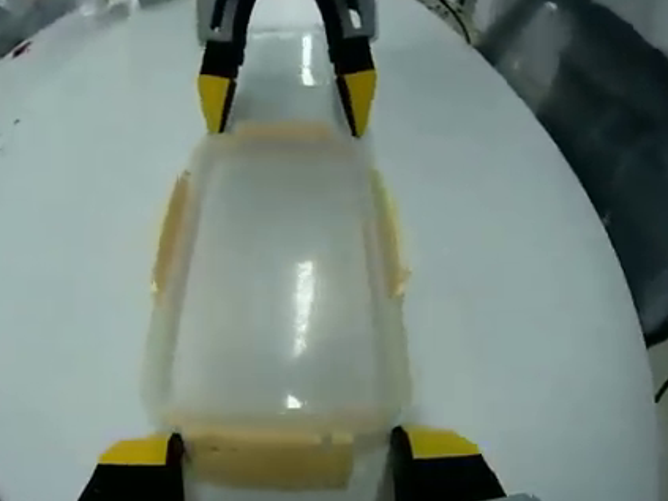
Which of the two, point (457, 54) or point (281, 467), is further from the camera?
point (457, 54)

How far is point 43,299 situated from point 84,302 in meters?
0.032

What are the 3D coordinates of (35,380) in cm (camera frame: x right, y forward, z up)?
(-14.5, 10.6, -6.2)

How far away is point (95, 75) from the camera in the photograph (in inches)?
11.44

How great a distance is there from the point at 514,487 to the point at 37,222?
0.317 m

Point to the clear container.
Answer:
(277, 285)

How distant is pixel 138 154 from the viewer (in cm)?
20.0

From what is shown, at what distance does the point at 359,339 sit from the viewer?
0.142m

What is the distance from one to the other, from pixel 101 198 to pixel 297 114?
0.492ft

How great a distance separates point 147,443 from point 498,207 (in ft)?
0.734

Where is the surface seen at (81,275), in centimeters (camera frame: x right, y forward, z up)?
(-13.5, 14.3, -1.1)

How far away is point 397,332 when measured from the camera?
0.479 feet

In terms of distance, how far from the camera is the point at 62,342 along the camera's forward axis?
121mm

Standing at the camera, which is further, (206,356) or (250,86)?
(250,86)

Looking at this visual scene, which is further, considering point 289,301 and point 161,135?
point 161,135

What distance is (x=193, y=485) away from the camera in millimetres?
97

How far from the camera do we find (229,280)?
0.151 metres

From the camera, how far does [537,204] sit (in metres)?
0.211

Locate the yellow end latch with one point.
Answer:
(272, 459)
